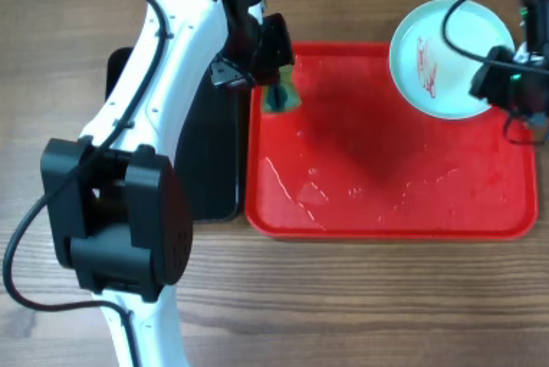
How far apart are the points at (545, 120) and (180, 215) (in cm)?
48.5
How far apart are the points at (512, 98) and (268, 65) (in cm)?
29.1
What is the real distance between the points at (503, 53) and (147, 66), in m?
0.437
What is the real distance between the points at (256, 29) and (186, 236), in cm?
27.7
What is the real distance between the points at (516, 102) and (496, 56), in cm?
6.2
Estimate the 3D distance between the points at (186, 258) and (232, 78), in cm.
28.4
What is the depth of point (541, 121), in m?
0.816
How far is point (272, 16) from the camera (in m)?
0.778
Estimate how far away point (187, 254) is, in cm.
56.0
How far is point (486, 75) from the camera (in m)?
0.791
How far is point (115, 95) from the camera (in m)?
0.517
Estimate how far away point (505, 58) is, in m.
0.794
